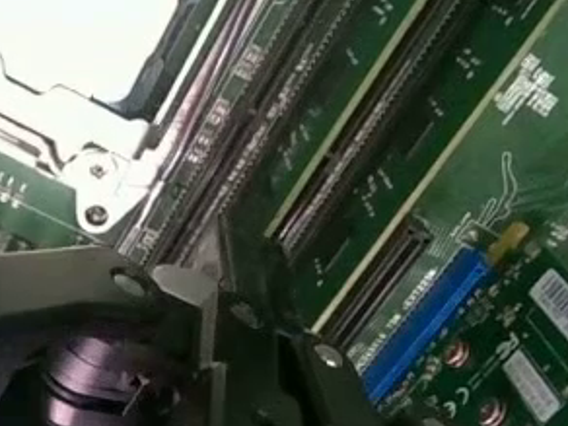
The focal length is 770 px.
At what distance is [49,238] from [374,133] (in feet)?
0.266

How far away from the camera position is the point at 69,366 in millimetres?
107

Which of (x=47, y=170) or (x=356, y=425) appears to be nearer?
(x=356, y=425)

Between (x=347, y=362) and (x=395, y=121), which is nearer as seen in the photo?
(x=347, y=362)

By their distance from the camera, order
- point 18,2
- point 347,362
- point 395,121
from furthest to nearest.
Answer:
point 395,121 > point 18,2 > point 347,362

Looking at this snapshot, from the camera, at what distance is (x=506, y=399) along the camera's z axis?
0.531ft

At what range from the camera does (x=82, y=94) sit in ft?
0.548

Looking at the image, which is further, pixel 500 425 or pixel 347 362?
pixel 500 425

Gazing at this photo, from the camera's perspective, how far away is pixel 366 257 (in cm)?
16.5

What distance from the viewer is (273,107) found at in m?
0.178

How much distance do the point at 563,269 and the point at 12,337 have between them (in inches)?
4.66

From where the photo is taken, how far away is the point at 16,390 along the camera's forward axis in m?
0.105

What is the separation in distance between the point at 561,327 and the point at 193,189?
0.085 metres

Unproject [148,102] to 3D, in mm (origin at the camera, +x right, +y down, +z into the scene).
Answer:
(-30, -24, 170)

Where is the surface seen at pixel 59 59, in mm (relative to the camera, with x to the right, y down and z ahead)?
(-48, -32, 163)

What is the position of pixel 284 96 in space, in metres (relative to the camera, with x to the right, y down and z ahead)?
(0.000, -0.026, 0.177)

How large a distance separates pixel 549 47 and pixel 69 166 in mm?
110

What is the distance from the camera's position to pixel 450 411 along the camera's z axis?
6.85 inches

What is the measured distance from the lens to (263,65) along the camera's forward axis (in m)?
0.174

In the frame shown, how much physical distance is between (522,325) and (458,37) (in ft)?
0.203

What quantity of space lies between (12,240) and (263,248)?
2.61 inches

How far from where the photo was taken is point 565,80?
0.185 m

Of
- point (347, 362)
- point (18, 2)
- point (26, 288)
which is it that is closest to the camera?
point (26, 288)
